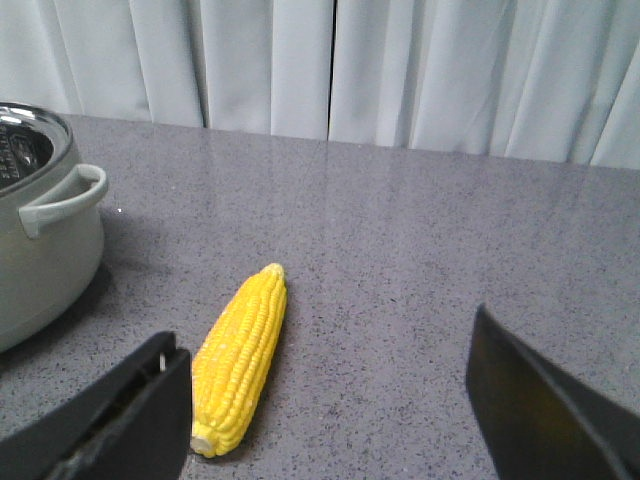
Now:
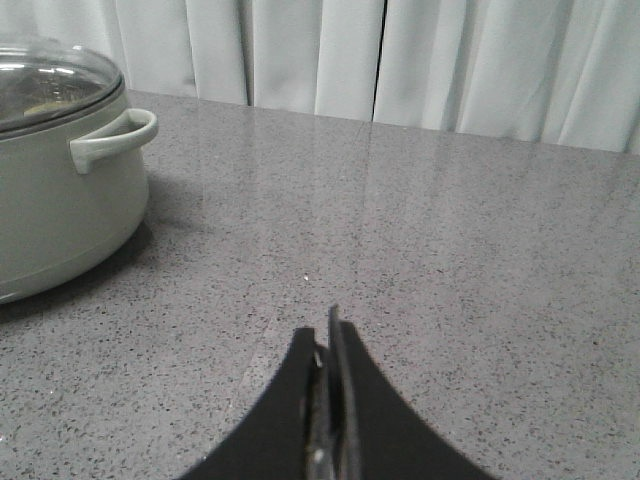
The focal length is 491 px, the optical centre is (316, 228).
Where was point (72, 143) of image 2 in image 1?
[22, 210]
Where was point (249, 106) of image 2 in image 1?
[205, 128]
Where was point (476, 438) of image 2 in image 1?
[426, 473]
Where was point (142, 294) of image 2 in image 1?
[102, 346]
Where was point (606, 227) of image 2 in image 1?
[548, 243]
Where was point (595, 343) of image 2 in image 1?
hidden
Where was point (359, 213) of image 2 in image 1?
[316, 242]
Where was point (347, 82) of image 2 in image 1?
[301, 103]
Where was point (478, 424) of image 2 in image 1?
[428, 459]
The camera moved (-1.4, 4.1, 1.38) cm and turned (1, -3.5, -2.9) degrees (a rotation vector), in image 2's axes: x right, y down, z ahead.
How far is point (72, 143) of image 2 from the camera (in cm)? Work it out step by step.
In image 1: (22, 210)
Lens distortion: small
Without the rotation = (22, 210) rotated by (-1, 3.5, 2.9) degrees = (63, 205)
Disparity in y = 205 − 143 = 62 px
Pixels from centre = 205 − 228 = -23 px
Depth = (focal length × move down − pixels from centre × move ahead) / disparity = (491 × 4.1 − (-23) × 1.38) / 62 = (2013.1 − (-31.74)) / 62 = 2044.84 / 62 = 33.0 cm
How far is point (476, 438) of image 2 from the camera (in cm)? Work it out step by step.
In image 1: (426, 473)
Lens distortion: small
Without the rotation = (426, 473) rotated by (-1, 3.5, 2.9) degrees = (446, 494)
Disparity in y = 494 − 438 = 56 px
Pixels from centre = 494 − 228 = 266 px
Depth = (focal length × move down − pixels from centre × move ahead) / disparity = (491 × 4.1 − 266 × 1.38) / 56 = (2013.1 − 367.08) / 56 = 1646.02 / 56 = 29.4 cm
